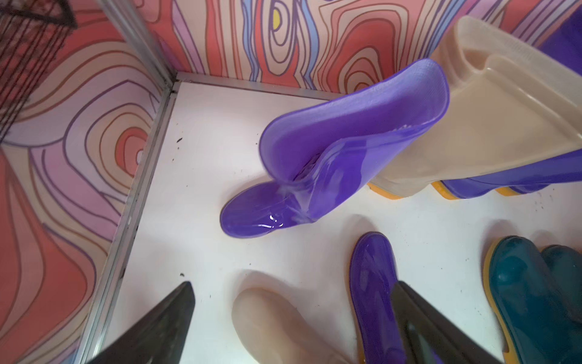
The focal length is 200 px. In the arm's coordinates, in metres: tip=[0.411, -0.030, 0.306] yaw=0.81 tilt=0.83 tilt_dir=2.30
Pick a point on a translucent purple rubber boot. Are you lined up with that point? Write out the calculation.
Translucent purple rubber boot: at (372, 264)
Where the gripper would land if lowered vertically: (279, 269)
Offset right in the picture: about 0.154 m
Offset up in the picture: about 0.006 m
Picture right, in the arm's axes = (cos(yaw), sin(yaw)) = (cos(0.81), sin(0.81)) = (0.689, 0.724)
Picture up, in the arm's axes = (-sin(yaw), cos(yaw)) = (-0.724, 0.689)
Move = offset right * picture right + offset up * picture up = 0.154 * (0.689, 0.724) + 0.006 * (-0.724, 0.689) = (0.102, 0.116) m
New position = tip + move = (0.411, -0.030) + (0.102, 0.116) = (0.513, 0.086) m
Distance to move = sqrt(0.102^2 + 0.116^2) = 0.154 m
Lined up (within 0.02 m)? 0.154 >= 0.02, so no
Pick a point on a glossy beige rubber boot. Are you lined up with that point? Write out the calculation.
Glossy beige rubber boot: at (510, 123)
Where the gripper would land if lowered vertically: (279, 269)
Offset right in the picture: about 0.219 m
Offset up in the picture: about 0.130 m
Picture right, in the arm's axes = (cos(yaw), sin(yaw)) = (cos(0.81), sin(0.81)) = (0.689, 0.724)
Picture up, in the arm's axes = (-sin(yaw), cos(yaw)) = (-0.724, 0.689)
Move = offset right * picture right + offset up * picture up = 0.219 * (0.689, 0.724) + 0.130 * (-0.724, 0.689) = (0.057, 0.248) m
New position = tip + move = (0.411, -0.030) + (0.057, 0.248) = (0.468, 0.218) m
Distance to move = sqrt(0.057^2 + 0.248^2) = 0.254 m
Lined up (within 0.02 m)? 0.254 >= 0.02, so no
